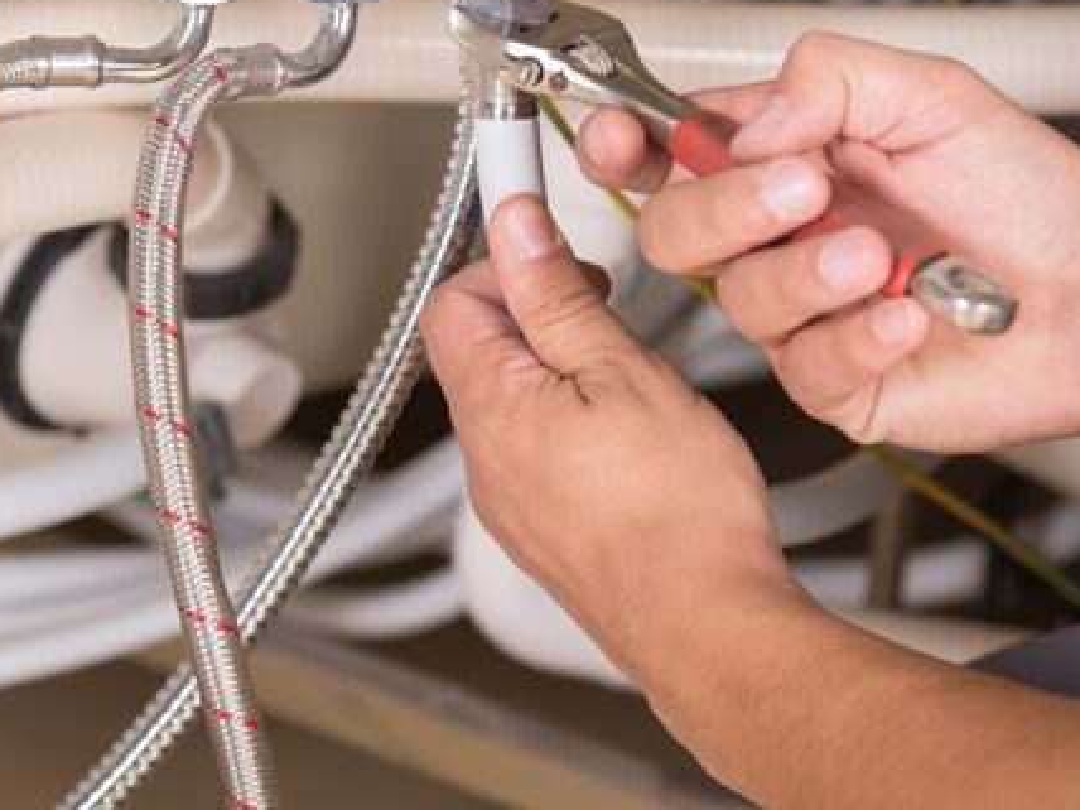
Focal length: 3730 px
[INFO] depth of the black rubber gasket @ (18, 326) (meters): 1.48
